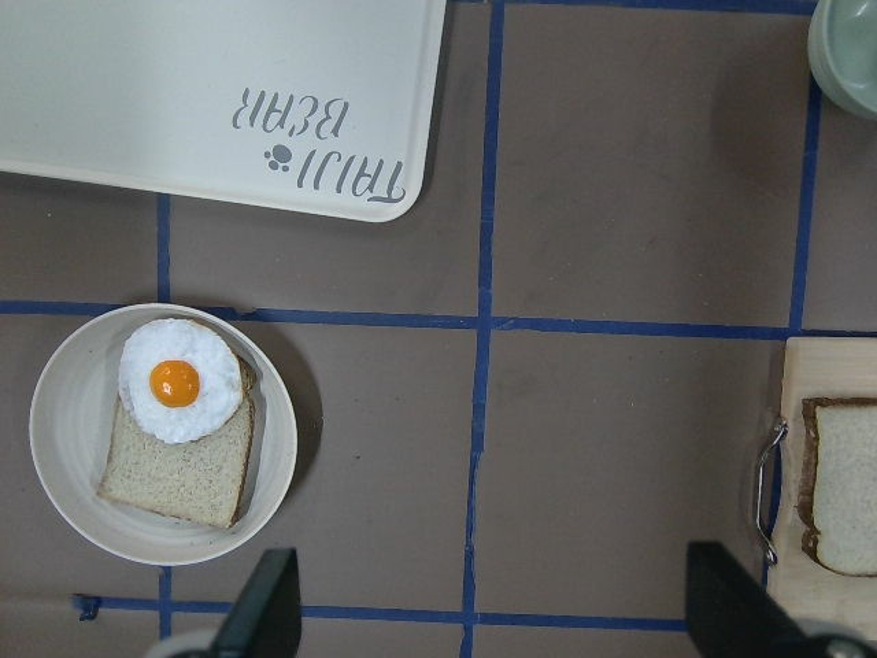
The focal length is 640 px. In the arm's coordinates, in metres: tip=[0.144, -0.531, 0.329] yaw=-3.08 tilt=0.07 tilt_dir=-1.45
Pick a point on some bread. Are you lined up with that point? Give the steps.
Bread: at (839, 479)
Going straight down, the gripper lands at: (460, 384)
Offset right in the image ≈ 0.278 m
Offset up in the image ≈ -0.072 m
Image right, in the arm's axes = (cos(yaw), sin(yaw)) = (cos(-3.08), sin(-3.08)) = (-0.998, -0.062)
Image up, in the arm's axes = (-sin(yaw), cos(yaw)) = (0.062, -0.998)
Move = offset right × image right + offset up × image up = 0.278 × (-0.998, -0.062) + (-0.072) × (0.062, -0.998) = (-0.282, 0.055) m
New position = tip + move = (0.144, -0.531) + (-0.282, 0.055) = (-0.138, -0.476) m
Length of the move = √((-0.282)² + 0.055²) = 0.287 m
Lined up (within 0.02 m)? 0.287 ≥ 0.02, so no
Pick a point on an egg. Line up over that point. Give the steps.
Egg: at (181, 391)
Going straight down, the gripper lands at: (460, 384)
Offset right in the image ≈ -0.203 m
Offset up in the image ≈ 0.004 m
Image right, in the arm's axes = (cos(yaw), sin(yaw)) = (cos(-3.08), sin(-3.08)) = (-0.998, -0.062)
Image up, in the arm's axes = (-sin(yaw), cos(yaw)) = (0.062, -0.998)
Move = offset right × image right + offset up × image up = -0.203 × (-0.998, -0.062) + 0.004 × (0.062, -0.998) = (0.203, 0.009) m
New position = tip + move = (0.144, -0.531) + (0.203, 0.009) = (0.347, -0.522) m
Length of the move = √(0.203² + 0.009²) = 0.203 m
Lined up before moving (within 0.02 m)? 0.203 ≥ 0.02, so no
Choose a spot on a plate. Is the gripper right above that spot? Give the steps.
Plate: at (77, 390)
Going straight down, the gripper lands at: (460, 384)
Offset right in the image ≈ -0.291 m
Offset up in the image ≈ 0.004 m
Image right, in the arm's axes = (cos(yaw), sin(yaw)) = (cos(-3.08), sin(-3.08)) = (-0.998, -0.062)
Image up, in the arm's axes = (-sin(yaw), cos(yaw)) = (0.062, -0.998)
Move = offset right × image right + offset up × image up = -0.291 × (-0.998, -0.062) + 0.004 × (0.062, -0.998) = (0.291, 0.014) m
New position = tip + move = (0.144, -0.531) + (0.291, 0.014) = (0.435, -0.517) m
Length of the move = √(0.291² + 0.014²) = 0.291 m
Lined up (within 0.02 m)? 0.291 ≥ 0.02, so no
